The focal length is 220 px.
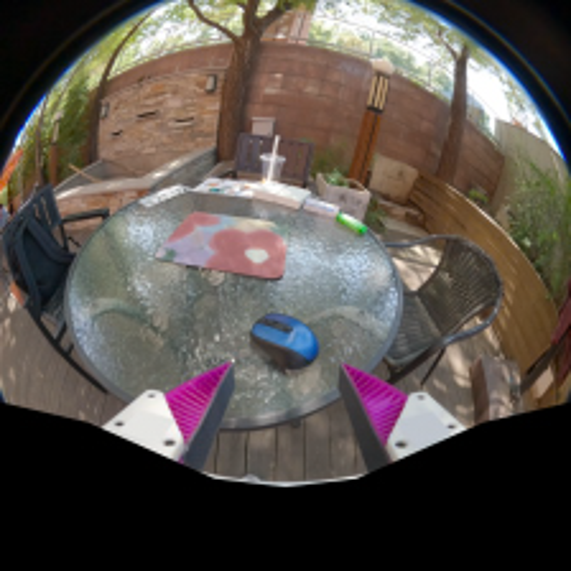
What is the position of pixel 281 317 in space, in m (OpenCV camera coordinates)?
(-0.006, 0.044, 0.303)

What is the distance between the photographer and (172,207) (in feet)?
1.76

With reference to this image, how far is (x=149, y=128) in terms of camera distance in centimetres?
232.8

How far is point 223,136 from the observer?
255.2cm

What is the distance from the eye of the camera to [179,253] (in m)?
0.40

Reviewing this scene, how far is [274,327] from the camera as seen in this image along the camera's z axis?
28.9cm

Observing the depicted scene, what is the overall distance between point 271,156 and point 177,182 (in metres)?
1.69

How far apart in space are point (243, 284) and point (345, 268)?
0.698 feet

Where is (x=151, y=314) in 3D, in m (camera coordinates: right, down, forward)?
(-0.200, 0.045, 0.288)

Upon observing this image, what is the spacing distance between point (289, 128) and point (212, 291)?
133.17 inches

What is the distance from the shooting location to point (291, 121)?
2.67 m

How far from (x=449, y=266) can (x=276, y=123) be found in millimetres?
3124

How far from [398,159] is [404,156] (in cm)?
11.7

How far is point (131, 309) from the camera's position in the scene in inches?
11.20

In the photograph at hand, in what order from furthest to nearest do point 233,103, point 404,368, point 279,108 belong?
point 279,108
point 233,103
point 404,368

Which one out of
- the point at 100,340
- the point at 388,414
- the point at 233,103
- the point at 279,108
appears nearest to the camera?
the point at 388,414

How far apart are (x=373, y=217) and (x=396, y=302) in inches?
96.39

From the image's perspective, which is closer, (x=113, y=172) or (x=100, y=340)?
(x=100, y=340)

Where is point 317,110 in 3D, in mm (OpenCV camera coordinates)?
(470, -2592, 2536)

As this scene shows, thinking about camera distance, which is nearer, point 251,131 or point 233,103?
point 233,103

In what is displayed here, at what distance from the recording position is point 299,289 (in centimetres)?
38.3

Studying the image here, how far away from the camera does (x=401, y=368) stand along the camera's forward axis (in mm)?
652
